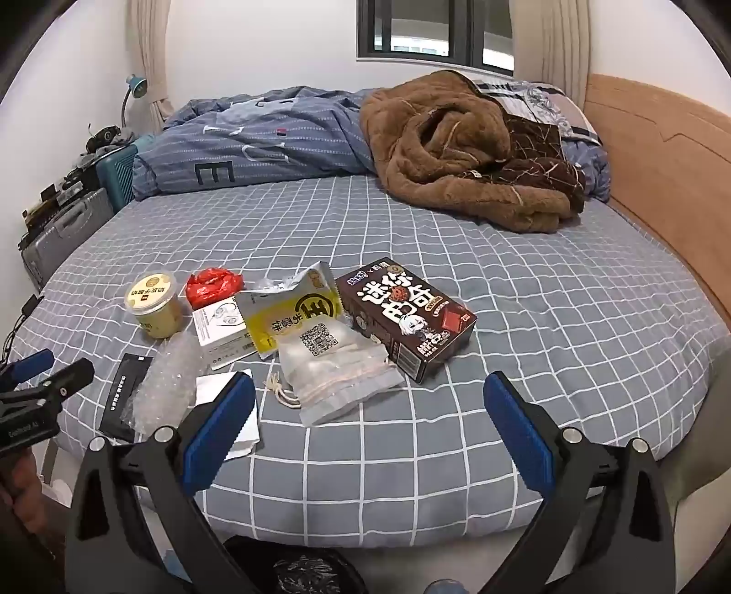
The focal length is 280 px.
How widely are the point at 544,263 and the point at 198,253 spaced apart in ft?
2.184

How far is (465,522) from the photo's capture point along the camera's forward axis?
183 millimetres

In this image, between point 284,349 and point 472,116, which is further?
point 472,116

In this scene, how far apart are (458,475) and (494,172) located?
2.397ft

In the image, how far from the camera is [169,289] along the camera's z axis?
0.301m

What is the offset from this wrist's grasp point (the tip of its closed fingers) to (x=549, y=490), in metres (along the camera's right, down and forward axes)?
(0.044, 0.013, -0.081)

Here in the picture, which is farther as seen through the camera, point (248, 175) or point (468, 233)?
point (248, 175)

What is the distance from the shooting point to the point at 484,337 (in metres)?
0.331

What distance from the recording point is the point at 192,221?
62.3 cm

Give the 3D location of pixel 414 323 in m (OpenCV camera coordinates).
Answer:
(0.043, 0.027, 0.286)

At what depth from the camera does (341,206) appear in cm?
66.2

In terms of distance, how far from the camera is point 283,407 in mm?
250

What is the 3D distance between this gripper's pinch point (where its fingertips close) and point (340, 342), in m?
0.147

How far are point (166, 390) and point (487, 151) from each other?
0.857 meters

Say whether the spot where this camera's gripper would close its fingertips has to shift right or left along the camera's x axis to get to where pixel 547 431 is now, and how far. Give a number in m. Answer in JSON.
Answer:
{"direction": "right", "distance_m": 0.051}

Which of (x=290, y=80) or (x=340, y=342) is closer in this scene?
(x=340, y=342)

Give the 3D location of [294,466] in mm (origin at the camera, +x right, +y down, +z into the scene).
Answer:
(-67, 146, 205)

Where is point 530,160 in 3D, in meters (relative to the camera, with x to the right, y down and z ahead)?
(0.420, -0.366, 0.600)

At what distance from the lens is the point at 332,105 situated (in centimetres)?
75.3

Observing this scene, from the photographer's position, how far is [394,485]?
201 mm

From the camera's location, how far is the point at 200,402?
233mm

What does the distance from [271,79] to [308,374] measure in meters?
1.289

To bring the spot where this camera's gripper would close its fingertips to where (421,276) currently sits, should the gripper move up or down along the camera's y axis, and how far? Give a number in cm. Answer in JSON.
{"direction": "up", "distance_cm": 6.8}

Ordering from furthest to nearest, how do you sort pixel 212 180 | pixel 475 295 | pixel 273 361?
1. pixel 212 180
2. pixel 475 295
3. pixel 273 361

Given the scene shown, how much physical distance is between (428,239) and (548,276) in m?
0.236

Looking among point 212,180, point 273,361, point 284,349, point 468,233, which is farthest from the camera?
point 212,180

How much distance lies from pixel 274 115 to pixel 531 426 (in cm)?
102.0
